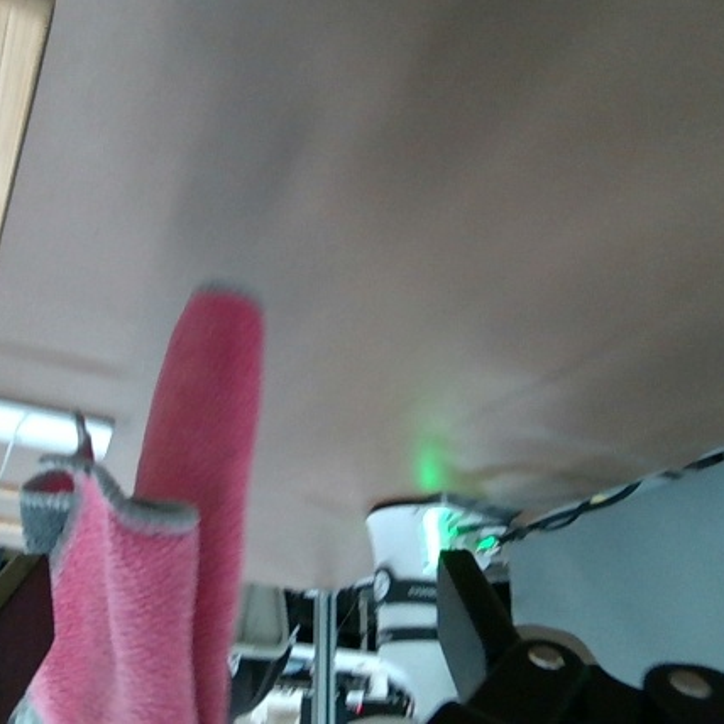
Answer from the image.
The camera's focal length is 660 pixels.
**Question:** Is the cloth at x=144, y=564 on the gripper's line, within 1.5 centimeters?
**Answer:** No

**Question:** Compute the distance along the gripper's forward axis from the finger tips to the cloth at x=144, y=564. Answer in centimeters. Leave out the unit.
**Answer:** 2.5

